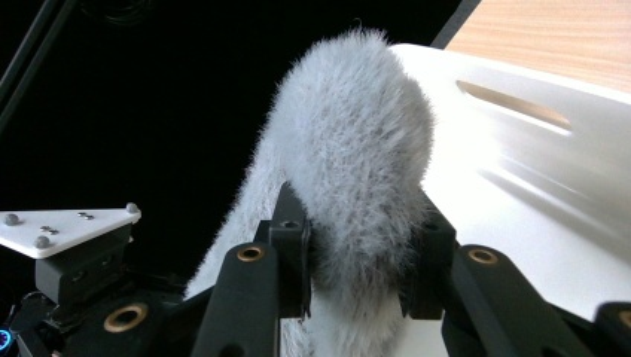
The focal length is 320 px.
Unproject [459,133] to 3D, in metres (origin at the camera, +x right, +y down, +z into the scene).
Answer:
(0.110, -0.035, 0.247)

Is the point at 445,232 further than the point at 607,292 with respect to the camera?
No

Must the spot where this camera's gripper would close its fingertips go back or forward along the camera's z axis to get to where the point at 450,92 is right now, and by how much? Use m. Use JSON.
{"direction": "forward", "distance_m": 0.101}

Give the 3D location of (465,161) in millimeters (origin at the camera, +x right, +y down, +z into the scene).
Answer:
(116, -13, 250)

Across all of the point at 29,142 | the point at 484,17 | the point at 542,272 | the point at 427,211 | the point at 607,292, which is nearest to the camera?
the point at 427,211

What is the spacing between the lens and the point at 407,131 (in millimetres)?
81

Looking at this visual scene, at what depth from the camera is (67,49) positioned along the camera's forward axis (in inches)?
25.30

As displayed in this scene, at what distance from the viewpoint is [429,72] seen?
0.689ft

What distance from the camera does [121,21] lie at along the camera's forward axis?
2.183 ft

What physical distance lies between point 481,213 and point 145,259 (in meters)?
0.951

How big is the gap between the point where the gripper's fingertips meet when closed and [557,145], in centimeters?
13.1

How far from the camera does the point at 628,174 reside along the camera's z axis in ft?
0.466

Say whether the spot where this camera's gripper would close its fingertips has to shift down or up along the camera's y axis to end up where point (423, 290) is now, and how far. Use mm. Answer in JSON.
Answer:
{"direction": "down", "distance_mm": 21}

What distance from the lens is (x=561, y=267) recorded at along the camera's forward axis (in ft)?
0.594

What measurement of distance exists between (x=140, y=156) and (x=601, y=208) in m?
0.862

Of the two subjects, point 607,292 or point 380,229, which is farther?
point 607,292

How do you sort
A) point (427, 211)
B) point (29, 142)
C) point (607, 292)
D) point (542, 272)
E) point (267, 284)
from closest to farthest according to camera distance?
point (267, 284), point (427, 211), point (607, 292), point (542, 272), point (29, 142)

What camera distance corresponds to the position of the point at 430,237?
0.075 meters

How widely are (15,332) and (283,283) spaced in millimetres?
203

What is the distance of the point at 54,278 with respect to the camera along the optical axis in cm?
18.8

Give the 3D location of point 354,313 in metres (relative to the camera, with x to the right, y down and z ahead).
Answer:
(0.010, 0.034, 0.081)

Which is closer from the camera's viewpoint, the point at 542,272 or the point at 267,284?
the point at 267,284

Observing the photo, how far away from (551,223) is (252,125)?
753 millimetres

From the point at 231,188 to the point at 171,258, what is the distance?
0.285 meters

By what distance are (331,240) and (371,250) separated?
0.034 ft

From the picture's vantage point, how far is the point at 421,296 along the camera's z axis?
3.11 inches

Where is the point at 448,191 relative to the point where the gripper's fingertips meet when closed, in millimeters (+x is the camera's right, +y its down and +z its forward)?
(95, 3, 138)
